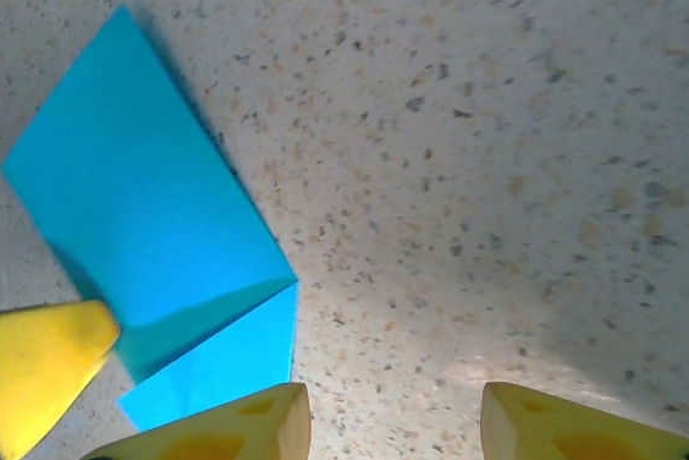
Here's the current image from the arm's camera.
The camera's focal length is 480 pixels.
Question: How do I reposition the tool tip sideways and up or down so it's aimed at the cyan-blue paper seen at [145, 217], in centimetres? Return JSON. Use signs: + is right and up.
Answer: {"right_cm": -8.7, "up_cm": 0.2}

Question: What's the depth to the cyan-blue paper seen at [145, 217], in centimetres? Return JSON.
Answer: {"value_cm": 16.8}

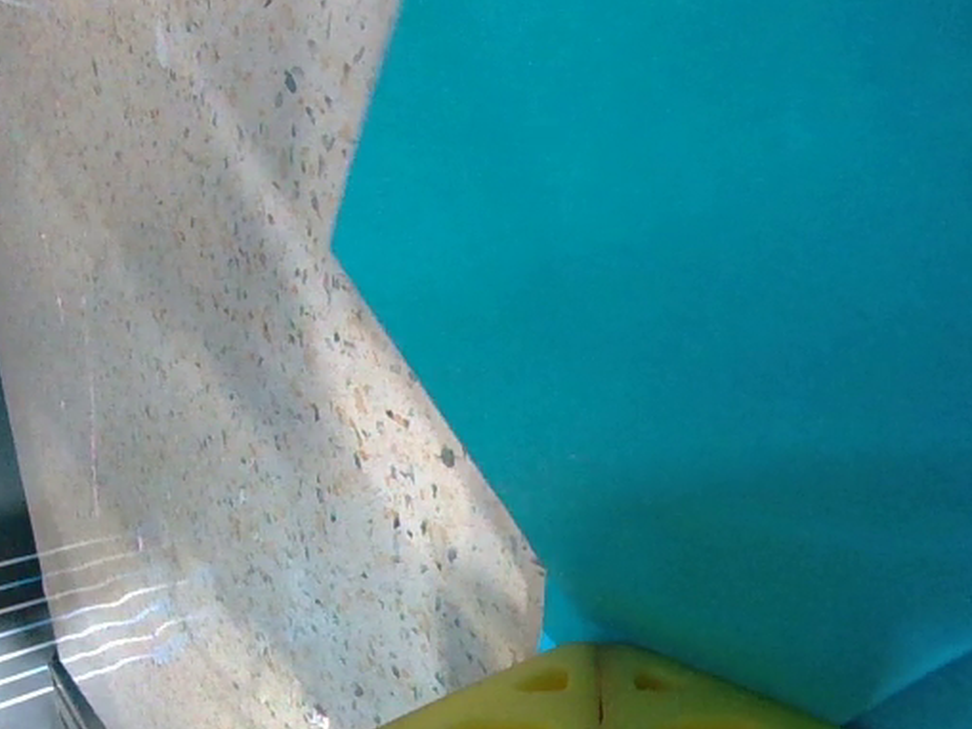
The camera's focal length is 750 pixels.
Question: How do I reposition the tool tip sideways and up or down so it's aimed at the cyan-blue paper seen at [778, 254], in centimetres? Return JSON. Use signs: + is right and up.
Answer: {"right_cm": 1.5, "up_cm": 5.5}

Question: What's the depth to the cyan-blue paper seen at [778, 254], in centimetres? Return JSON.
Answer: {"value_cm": 6.6}

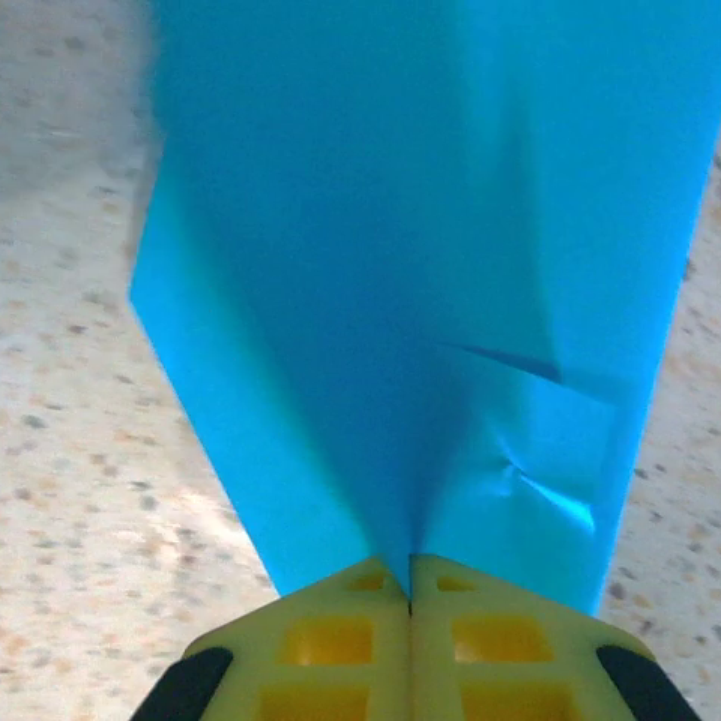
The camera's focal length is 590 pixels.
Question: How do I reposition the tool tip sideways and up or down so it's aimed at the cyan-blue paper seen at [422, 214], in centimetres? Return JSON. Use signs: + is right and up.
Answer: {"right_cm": 0.2, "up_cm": 5.1}

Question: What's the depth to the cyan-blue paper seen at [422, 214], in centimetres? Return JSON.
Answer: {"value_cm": 9.9}

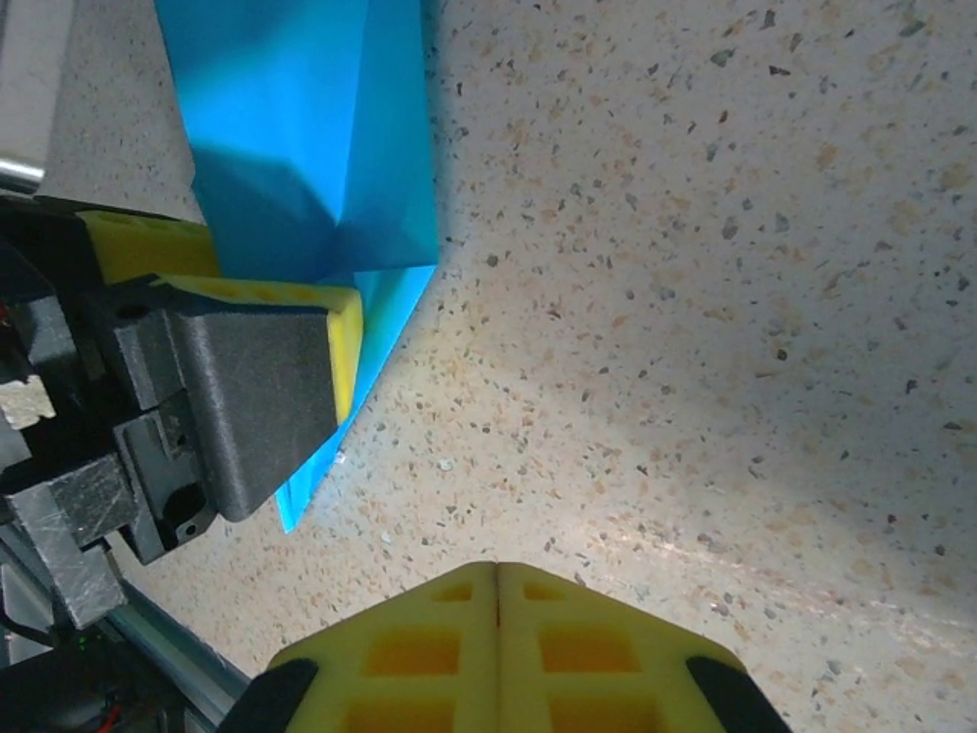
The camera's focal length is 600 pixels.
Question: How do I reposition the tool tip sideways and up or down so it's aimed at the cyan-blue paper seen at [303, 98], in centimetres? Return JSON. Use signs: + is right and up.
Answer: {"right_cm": -5.9, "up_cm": 6.7}

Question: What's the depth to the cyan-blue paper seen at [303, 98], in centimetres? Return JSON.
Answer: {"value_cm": 18.0}

